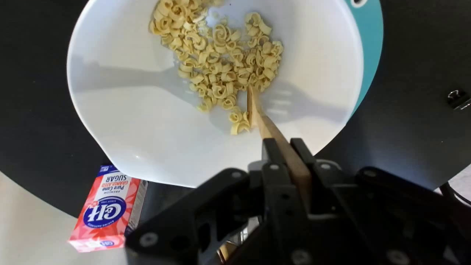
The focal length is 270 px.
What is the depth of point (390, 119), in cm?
51.5
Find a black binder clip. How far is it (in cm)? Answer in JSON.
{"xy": [458, 99], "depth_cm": 48.5}
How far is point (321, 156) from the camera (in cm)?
58.1
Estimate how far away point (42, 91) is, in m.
0.45
